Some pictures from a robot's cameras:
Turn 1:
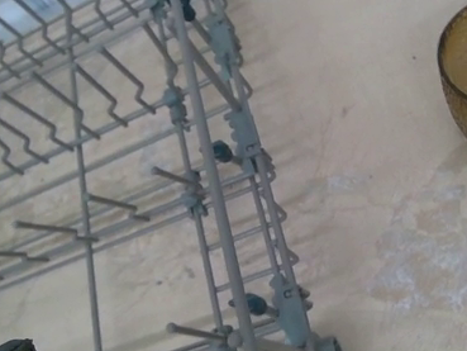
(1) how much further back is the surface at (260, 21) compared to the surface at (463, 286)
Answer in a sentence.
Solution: Along the optical axis, the surface at (260, 21) is offset behind the surface at (463, 286) by 0.148 m.
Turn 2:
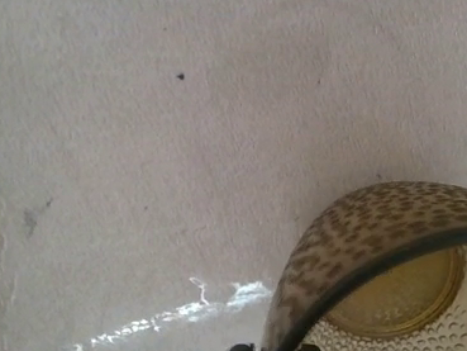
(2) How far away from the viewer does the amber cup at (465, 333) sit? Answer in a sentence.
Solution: The amber cup at (465, 333) appears at a camera distance of 0.132 m.
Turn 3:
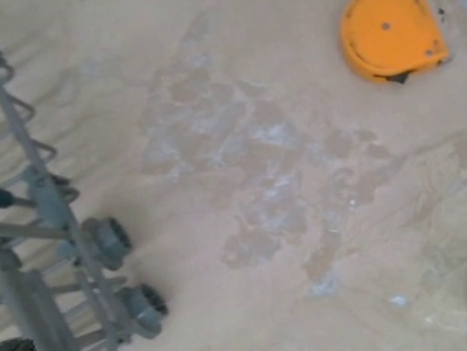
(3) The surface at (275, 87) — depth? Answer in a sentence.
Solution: The camera's distance to the surface at (275, 87) comes out to 0.333 m.
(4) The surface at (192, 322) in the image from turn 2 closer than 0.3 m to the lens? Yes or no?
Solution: yes
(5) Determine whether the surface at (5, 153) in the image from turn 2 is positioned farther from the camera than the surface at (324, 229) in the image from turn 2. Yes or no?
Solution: yes
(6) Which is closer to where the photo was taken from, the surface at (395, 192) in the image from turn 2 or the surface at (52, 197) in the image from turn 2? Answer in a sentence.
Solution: When the surface at (395, 192) in the image from turn 2 and the surface at (52, 197) in the image from turn 2 are compared by distance to the camera, the closer is the surface at (395, 192) in the image from turn 2.
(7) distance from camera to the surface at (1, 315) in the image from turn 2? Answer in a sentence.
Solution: The photo places the surface at (1, 315) in the image from turn 2 at a depth of 0.162 m.
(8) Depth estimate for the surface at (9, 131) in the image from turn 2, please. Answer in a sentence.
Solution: The surface at (9, 131) in the image from turn 2 sits 0.149 m from the camera.
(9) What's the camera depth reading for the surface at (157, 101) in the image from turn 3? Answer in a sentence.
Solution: Measured from the camera, the surface at (157, 101) in the image from turn 3 is 0.343 m away.
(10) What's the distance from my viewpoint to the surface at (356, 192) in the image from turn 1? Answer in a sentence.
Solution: The surface at (356, 192) in the image from turn 1 lies at roughly 0.337 m from the camera.
